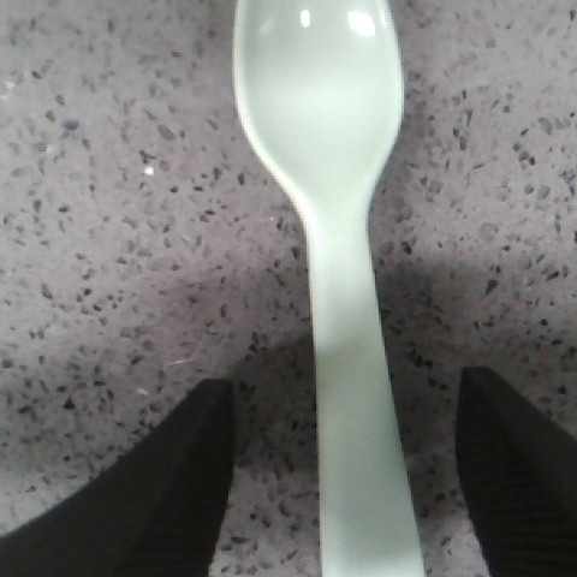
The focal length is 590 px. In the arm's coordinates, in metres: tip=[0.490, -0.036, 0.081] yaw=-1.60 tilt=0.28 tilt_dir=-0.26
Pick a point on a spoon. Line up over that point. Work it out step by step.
Spoon: at (316, 63)
Spot straight below the gripper: (343, 410)
Error right in the picture ~ -0.007 m
Error up in the picture ~ 0.070 m
Picture right, in the arm's axes = (cos(yaw), sin(yaw)) = (cos(-1.60), sin(-1.60)) = (-0.029, -1.000)
Picture up, in the arm's axes = (-sin(yaw), cos(yaw)) = (1.000, -0.029)
Move = error right * picture right + error up * picture up = -0.007 * (-0.029, -1.000) + 0.070 * (1.000, -0.029) = (0.070, 0.005) m
Target = tip + move = (0.490, -0.036) + (0.070, 0.005) = (0.560, -0.031) m
Distance to move = sqrt(0.070**2 + 0.005**2) = 0.070 m
Lined up to begin with (within 0.02 m)? 0.070 >= 0.02, so no
